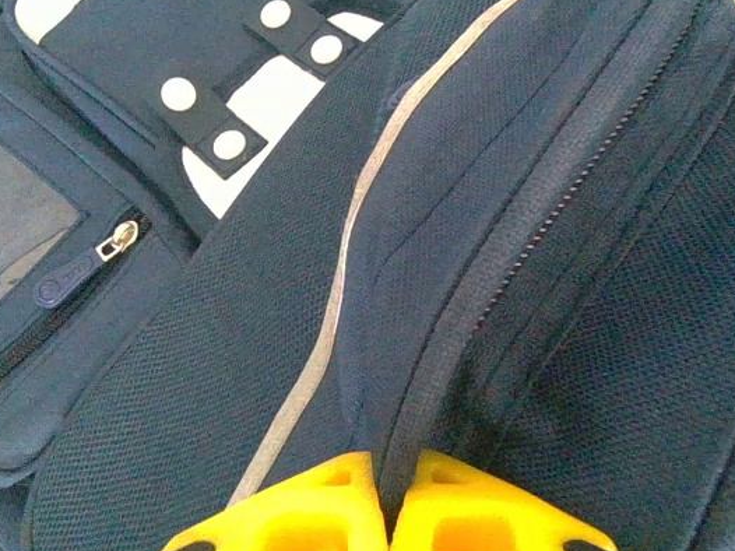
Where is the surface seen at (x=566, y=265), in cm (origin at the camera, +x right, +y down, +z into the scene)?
(3.3, -0.2, 9.1)

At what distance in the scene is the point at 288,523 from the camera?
0.071 metres

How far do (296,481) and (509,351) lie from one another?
0.132 feet

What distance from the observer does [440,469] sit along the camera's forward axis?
8.2 cm

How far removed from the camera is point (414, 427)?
0.075m

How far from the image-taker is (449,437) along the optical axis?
9.2cm

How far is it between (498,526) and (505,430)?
0.087ft

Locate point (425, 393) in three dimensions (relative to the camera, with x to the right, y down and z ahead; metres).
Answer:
(0.008, 0.016, 0.074)

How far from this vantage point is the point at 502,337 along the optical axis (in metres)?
0.091

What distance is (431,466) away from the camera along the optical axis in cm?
8.3

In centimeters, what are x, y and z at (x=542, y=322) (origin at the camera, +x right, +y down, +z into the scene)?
(3.0, 0.8, 9.2)

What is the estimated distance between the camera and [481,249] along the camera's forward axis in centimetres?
7.4

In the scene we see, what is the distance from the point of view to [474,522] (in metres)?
0.071

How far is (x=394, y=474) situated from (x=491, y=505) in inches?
0.55

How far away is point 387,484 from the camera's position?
0.247 ft
